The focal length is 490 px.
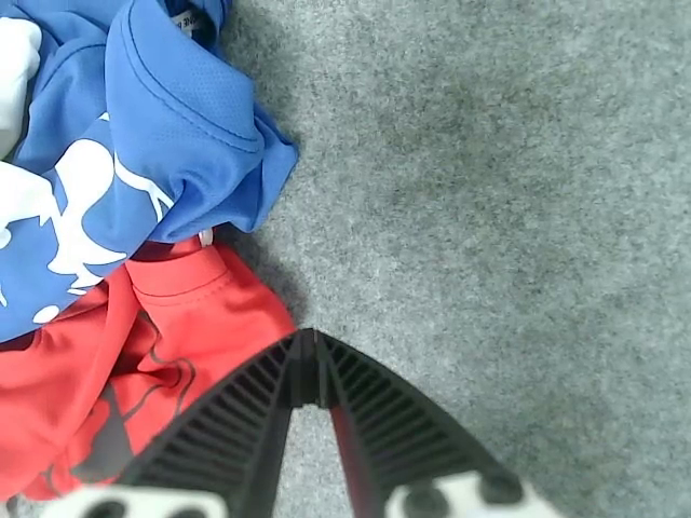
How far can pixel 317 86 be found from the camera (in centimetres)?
23.4

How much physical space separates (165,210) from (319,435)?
0.132 m

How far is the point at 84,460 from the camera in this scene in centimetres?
21.7

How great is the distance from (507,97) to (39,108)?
8.19 inches

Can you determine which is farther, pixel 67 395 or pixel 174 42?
pixel 67 395

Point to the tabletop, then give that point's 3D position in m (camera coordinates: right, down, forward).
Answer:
[486,162], at (0.067, -0.046, 0.229)

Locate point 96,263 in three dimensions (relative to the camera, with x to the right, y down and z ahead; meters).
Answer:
(-0.099, 0.002, 0.195)

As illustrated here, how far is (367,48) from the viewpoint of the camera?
0.231 m

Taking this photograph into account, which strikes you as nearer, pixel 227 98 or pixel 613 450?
pixel 227 98

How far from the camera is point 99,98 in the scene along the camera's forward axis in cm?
21.1

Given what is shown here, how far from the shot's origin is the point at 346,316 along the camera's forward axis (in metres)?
0.240

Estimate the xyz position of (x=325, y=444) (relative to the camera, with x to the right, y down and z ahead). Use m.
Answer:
(-0.009, 0.092, 0.243)

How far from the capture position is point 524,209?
0.228 meters

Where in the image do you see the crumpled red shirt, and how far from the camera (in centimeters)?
(140,366), 23.5 centimeters

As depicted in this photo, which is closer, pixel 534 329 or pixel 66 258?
pixel 66 258

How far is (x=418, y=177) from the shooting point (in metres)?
0.232

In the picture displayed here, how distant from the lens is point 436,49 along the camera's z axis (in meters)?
0.227

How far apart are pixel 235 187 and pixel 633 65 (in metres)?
0.185

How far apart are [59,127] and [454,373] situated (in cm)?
21.0
